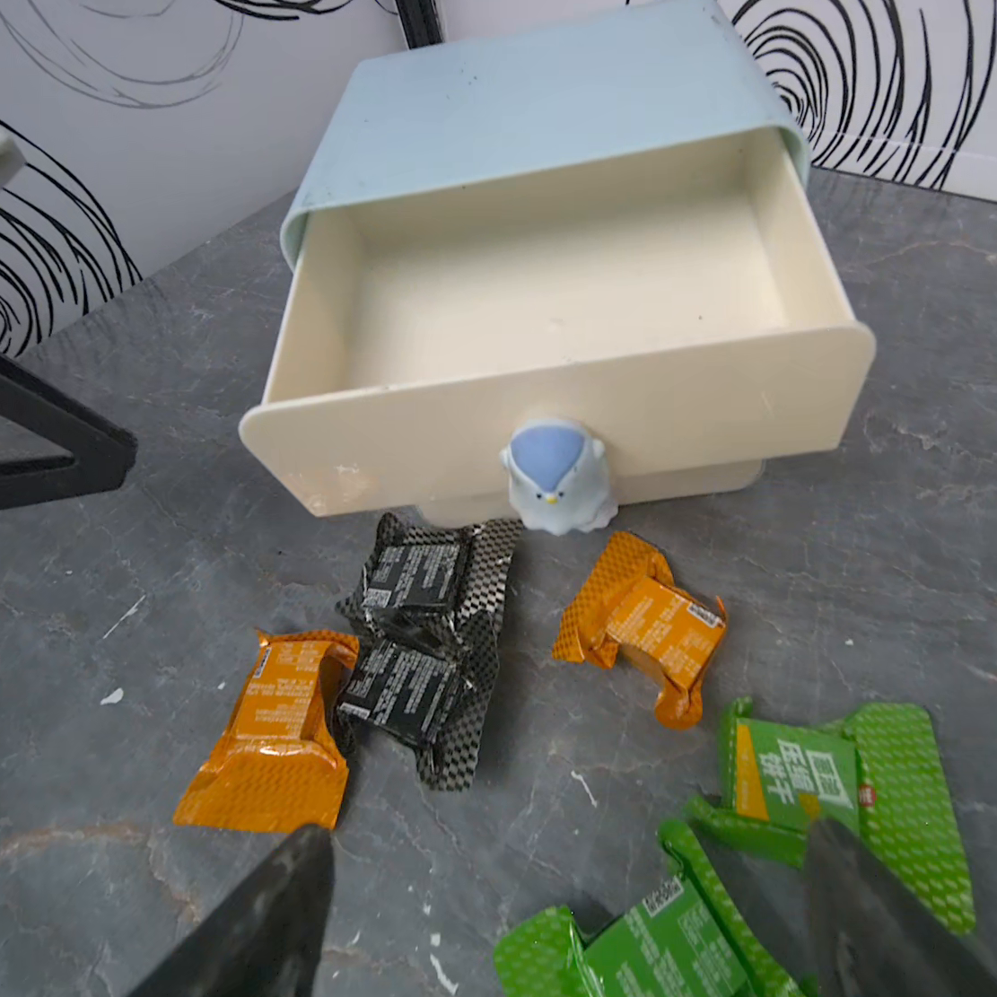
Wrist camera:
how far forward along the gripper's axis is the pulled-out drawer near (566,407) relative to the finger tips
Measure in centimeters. The forward offset of the pulled-out drawer near (566,407) from the gripper's fingertips along the approach axis is 9 centimeters.
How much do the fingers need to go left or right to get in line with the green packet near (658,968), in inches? The lateral offset of the green packet near (658,968) from the gripper fingertips is 1 inch to the right.
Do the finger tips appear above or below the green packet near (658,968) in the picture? The finger tips appear above the green packet near (658,968) in the picture.
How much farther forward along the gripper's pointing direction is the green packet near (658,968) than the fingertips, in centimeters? Projected onto the approach axis, the distance from the fingertips to the green packet near (658,968) comes to 4 centimeters.
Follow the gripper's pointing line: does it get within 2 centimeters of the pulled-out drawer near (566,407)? No
